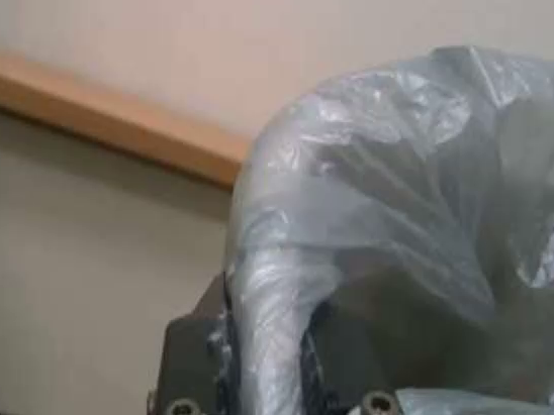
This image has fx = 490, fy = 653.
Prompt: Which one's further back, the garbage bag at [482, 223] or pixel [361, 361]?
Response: the garbage bag at [482, 223]

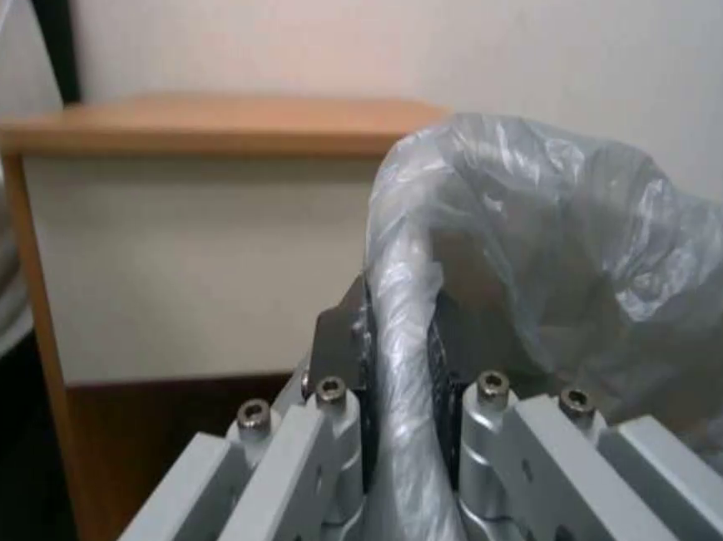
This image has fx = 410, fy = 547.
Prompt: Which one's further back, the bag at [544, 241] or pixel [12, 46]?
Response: pixel [12, 46]

